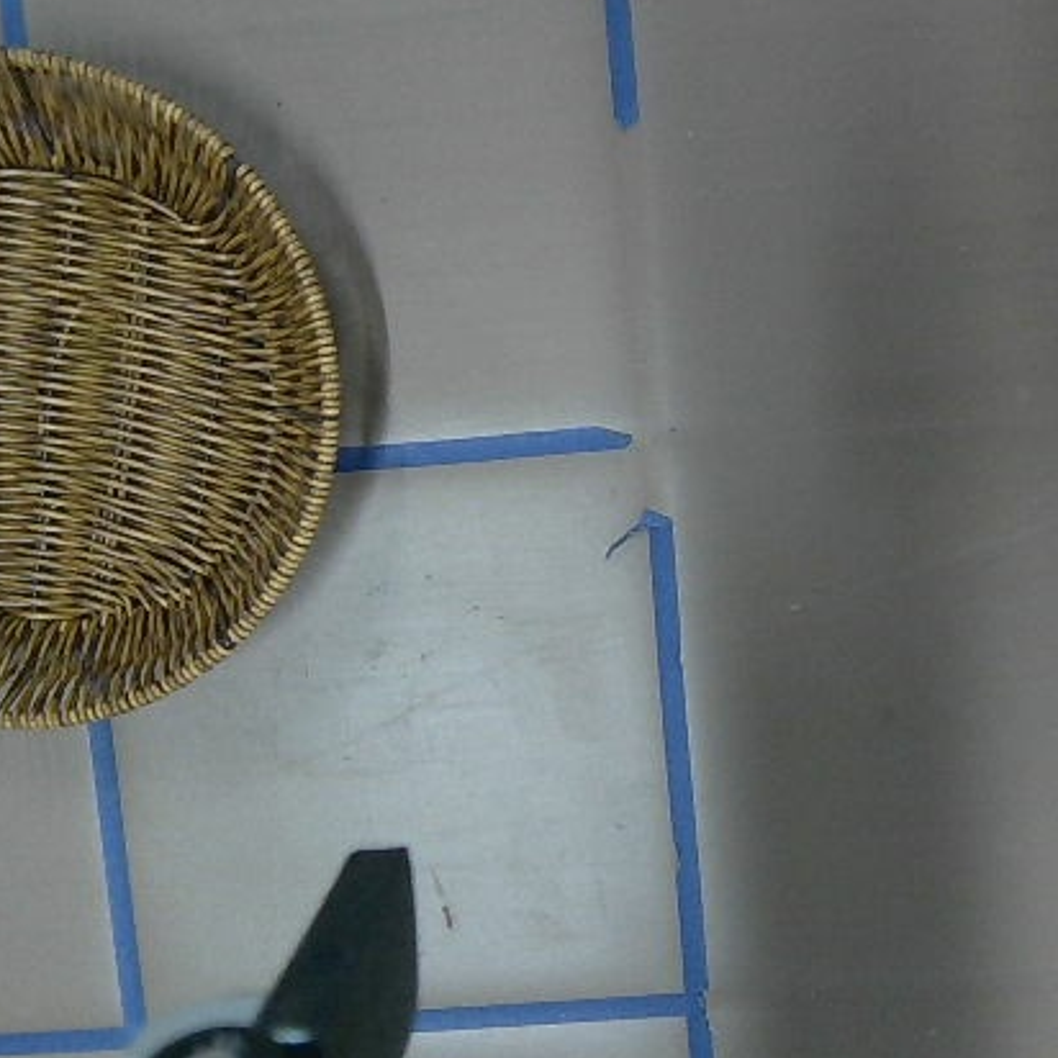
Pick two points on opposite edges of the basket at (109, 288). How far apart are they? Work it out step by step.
Physical size: about 24.1 cm
Edge pixels: (82, 62), (82, 720)
Apparent size = 720 - 62 = 658 px
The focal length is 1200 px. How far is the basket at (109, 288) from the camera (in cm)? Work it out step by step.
Distance = focal length * physical size / apparent size = 1200 * 24.1 / 658 = 44.0 cm
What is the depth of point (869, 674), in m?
0.483
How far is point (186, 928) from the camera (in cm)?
50.0
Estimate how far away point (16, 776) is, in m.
0.495
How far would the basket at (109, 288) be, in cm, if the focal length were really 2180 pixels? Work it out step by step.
Distance = focal length * physical size / apparent size = 2180 * 24.1 / 658 = 79.8 cm
